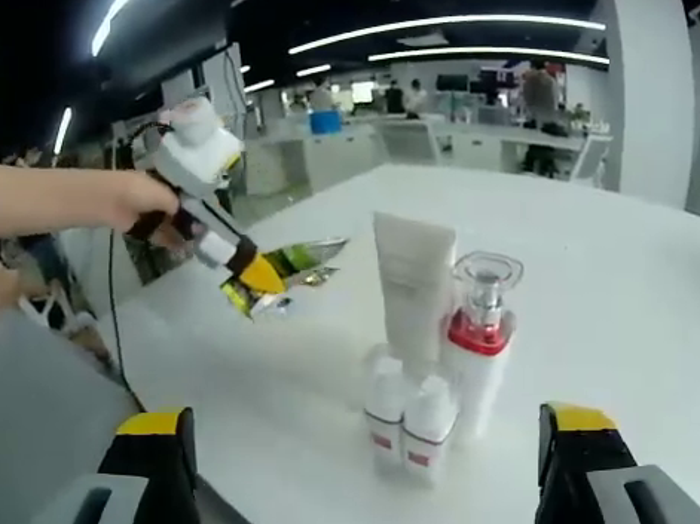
- From where the camera sits, does the surface at (x=549, y=58) lie nearer than the surface at (x=379, y=495)?
- No
- checking depth order, the surface at (x=575, y=342) or the surface at (x=367, y=71) nearer the camera?
- The nearer one is the surface at (x=575, y=342).
- Along the viewing direction, how far away is the surface at (x=387, y=503)?
- It's roughly 0.189 meters from the lens.
- How long would a straight line from the surface at (x=431, y=213) to the surface at (x=379, y=495) be?
- Around 0.625 meters, point to point.
- Tell me how far into the scene the surface at (x=207, y=202) sits, measured from the camera.
- 0.285 meters.
- I'm wondering how far the surface at (x=549, y=58) is from the surface at (x=387, y=503).
- Roughly 5.412 meters.
- Tell me the distance from the viewpoint to the surface at (x=431, y=213).
- Around 0.718 meters.
